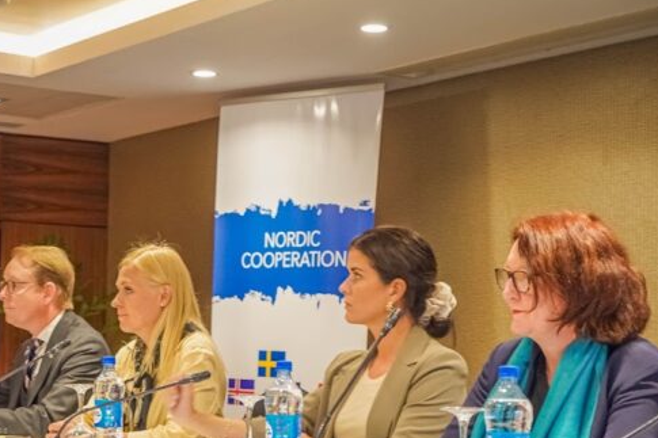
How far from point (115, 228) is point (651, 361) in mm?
5520

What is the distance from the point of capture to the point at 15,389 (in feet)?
14.7

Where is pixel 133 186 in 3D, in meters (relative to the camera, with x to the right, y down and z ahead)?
(-1.16, -0.19, 7.58)

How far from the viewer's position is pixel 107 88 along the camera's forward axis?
6062 millimetres

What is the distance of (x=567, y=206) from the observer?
5076 millimetres

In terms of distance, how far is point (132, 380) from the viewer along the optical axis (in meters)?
4.02

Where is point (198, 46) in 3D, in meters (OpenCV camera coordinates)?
(-0.52, -0.69, 5.14)

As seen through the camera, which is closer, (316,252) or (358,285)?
(358,285)

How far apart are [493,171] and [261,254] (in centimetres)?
111

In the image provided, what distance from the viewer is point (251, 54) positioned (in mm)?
5247

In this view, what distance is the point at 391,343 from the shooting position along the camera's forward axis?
11.5 ft

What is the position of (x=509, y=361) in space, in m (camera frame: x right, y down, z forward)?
(0.40, 0.32, 2.84)

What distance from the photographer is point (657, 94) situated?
4.82 meters

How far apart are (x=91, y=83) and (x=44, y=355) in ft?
6.34

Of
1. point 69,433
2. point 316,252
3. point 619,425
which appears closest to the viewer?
point 619,425

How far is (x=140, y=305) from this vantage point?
3950 millimetres

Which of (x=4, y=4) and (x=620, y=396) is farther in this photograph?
(x=4, y=4)

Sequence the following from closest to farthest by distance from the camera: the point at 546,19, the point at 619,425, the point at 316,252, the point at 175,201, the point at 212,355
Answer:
the point at 619,425
the point at 212,355
the point at 546,19
the point at 316,252
the point at 175,201

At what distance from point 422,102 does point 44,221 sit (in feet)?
9.12

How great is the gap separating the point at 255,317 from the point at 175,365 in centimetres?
195

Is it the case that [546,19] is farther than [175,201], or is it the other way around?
[175,201]

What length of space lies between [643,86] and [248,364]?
2123 mm

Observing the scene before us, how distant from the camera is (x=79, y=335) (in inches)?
173
